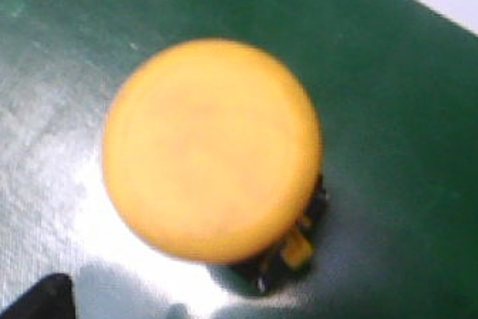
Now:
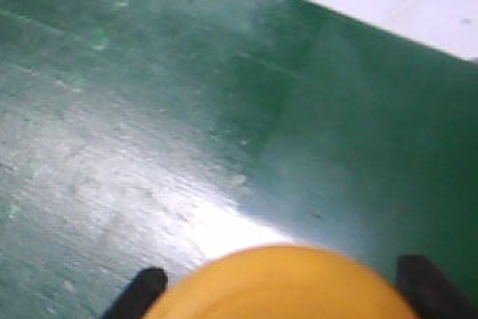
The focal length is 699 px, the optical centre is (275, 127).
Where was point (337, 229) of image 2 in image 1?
out of view
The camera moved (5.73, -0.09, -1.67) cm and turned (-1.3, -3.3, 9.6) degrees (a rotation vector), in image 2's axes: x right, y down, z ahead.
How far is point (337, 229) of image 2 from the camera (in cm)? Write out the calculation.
In image 1: out of view, so can't triangulate
Depth by eye: about 19.4 cm
